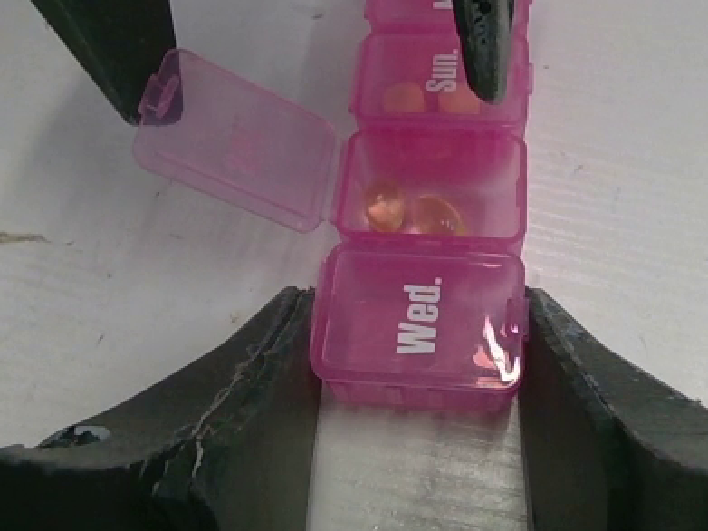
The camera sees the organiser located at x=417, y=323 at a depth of 13.0 centimetres.
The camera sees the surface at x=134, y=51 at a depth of 13.2 centimetres.
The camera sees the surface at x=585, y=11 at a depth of 19.0 centimetres.
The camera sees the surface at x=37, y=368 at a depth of 16.1 centimetres.
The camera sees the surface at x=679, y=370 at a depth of 14.4 centimetres.
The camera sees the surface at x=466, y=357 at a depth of 12.6 centimetres.
